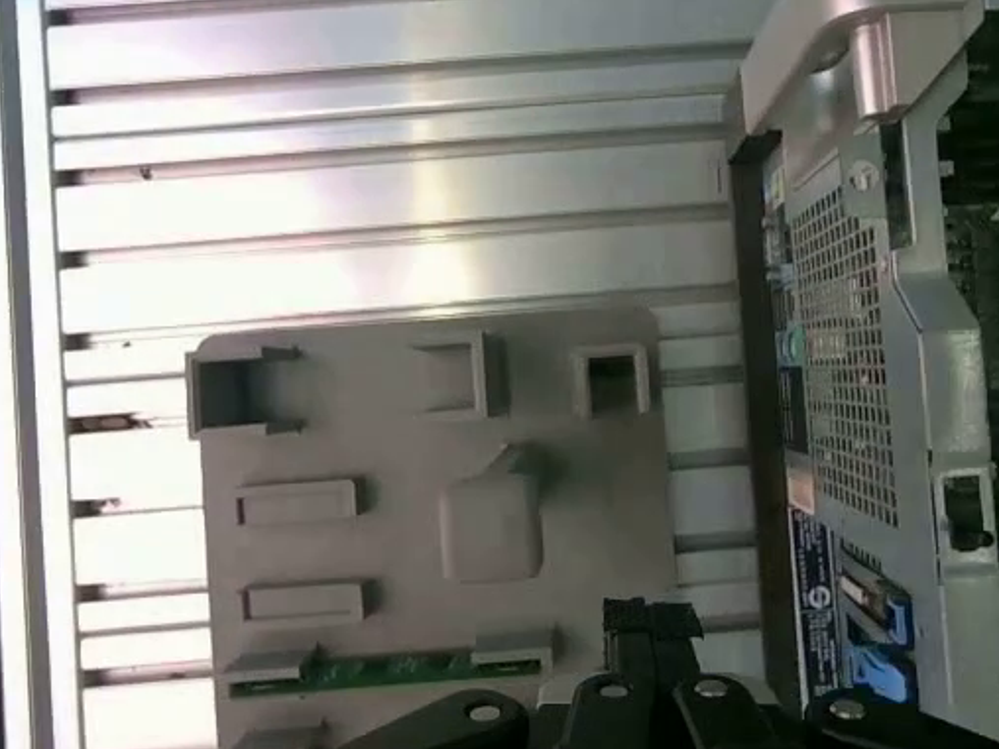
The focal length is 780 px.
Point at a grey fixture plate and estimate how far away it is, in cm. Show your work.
Location: (396, 447)
Edge pixels: (208, 557), (672, 517)
Apparent size = √((672 - 208)² + (557 - 517)²) = 466 px
Actual size ≈ 21.6 cm
Distance from the camera = focal length × actual size / apparent size = 780 × 21.6 / 466 = 36.2 cm
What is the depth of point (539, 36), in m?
0.379
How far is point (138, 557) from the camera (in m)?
0.365
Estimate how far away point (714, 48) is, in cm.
38.0
